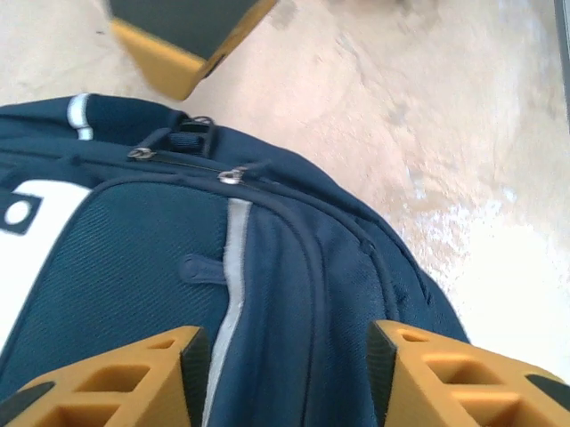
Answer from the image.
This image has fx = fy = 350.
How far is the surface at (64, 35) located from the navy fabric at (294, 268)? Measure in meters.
0.422 meters.
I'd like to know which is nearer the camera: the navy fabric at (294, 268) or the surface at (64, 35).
The navy fabric at (294, 268).
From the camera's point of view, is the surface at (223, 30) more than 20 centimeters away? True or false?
False.
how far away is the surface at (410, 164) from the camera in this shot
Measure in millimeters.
264 millimeters.
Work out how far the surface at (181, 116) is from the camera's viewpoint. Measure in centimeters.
25.9 centimeters.
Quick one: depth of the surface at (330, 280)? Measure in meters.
0.169 meters.
